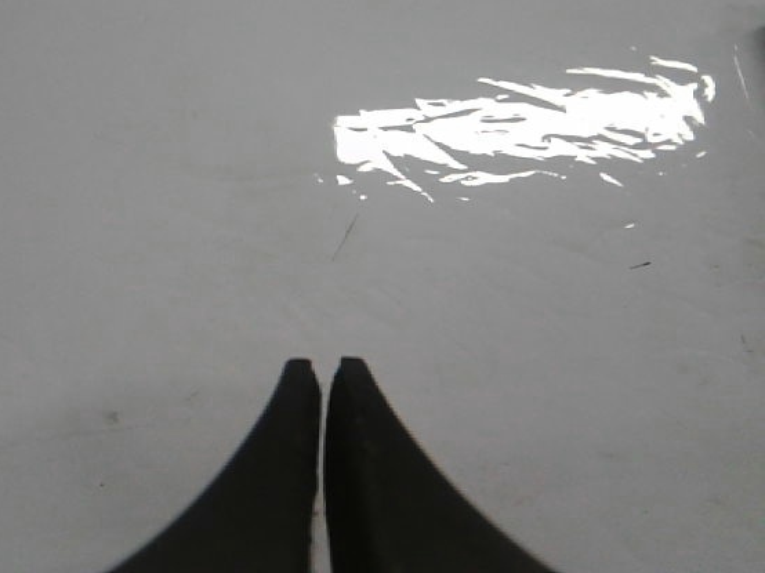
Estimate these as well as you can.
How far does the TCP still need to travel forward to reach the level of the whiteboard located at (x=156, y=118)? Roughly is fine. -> Around 13 centimeters forward.
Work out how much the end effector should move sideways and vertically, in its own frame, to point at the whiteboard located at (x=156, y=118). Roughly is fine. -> Move the gripper 6 centimeters to the left and 2 centimeters up.
